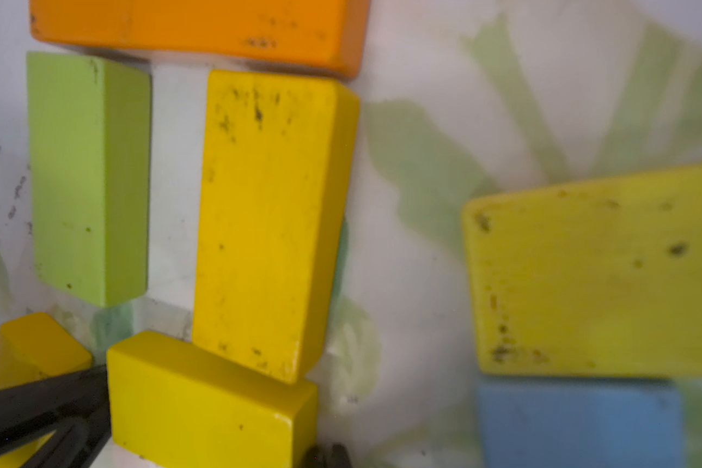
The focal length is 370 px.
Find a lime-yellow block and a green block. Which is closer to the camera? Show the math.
Lime-yellow block: pixel (689, 270), depth ≈ 5.1 cm
Green block: pixel (86, 93), depth ≈ 9.0 cm
Depths: 5.1 < 9.0
Closer: lime-yellow block
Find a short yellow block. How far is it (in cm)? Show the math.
Location: (282, 122)
Endpoints: (261, 372), (285, 75)
Span in the image = √((285 − 261)² + (372 − 75)²) = 298 px
Physical span ≈ 5.9 cm
Distance = focal length × physical span / span in the image = 370 × 5.9 / 298 = 7.3 cm
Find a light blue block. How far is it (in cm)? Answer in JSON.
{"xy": [583, 441], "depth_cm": 6.0}
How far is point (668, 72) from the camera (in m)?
0.059
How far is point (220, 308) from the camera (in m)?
0.085
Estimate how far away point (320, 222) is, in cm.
7.3
